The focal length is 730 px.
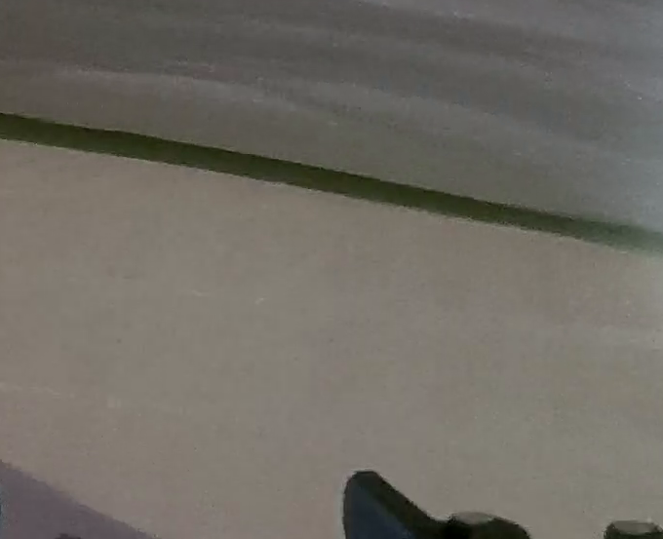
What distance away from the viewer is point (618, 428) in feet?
0.663

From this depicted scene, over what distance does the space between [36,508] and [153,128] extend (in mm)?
126

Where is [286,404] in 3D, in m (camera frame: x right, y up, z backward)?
(-0.012, -0.038, -0.202)

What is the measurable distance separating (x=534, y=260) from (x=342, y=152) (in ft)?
0.251

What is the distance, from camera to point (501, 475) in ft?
0.623

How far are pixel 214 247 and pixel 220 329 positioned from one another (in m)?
0.036

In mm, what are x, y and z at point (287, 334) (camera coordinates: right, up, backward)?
(-13, -20, -219)

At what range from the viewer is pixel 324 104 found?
0.206 m

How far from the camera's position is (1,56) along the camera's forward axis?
8.10 inches

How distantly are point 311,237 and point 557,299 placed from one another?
0.281ft

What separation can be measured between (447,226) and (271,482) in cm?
11.3

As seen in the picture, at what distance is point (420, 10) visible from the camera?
0.175 meters

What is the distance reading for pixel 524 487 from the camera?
0.188m

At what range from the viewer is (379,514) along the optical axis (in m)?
0.115

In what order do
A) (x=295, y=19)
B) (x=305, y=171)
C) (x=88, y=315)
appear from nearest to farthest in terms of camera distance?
(x=295, y=19) < (x=88, y=315) < (x=305, y=171)

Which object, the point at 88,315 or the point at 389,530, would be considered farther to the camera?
the point at 88,315

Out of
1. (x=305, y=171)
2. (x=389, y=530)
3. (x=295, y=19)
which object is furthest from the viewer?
(x=305, y=171)

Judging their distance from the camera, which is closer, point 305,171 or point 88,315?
point 88,315

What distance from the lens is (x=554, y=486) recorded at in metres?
0.188

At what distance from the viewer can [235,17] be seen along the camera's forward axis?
0.603 ft

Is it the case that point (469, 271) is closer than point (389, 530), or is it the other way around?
point (389, 530)

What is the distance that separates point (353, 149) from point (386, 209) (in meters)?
0.039

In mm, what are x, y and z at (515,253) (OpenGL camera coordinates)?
(64, 6, -246)
